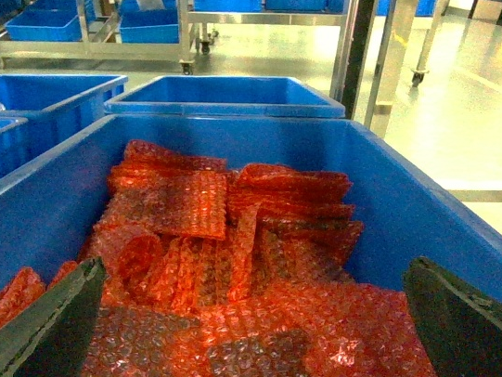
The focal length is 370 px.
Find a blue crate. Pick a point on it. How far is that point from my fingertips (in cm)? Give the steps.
Where the fingertips would meet: at (250, 268), depth: about 10.1 cm
Blue crate: at (170, 95), depth: about 93.6 cm
Forward = object depth - fingertip depth = 93.6 - 10.1 = 83.5 cm
Right of the fingertips: about -12.8 cm
Down from the fingertips: about -24.8 cm
Distance = sqrt(forward^2 + right^2 + down^2) = sqrt(83.5^2 + (-12.8)^2 + (-24.8)^2) = 88.0 cm
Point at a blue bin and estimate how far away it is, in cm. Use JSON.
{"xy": [60, 104], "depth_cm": 59.5}
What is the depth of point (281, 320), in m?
0.248
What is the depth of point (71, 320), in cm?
8.0
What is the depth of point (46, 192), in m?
0.328
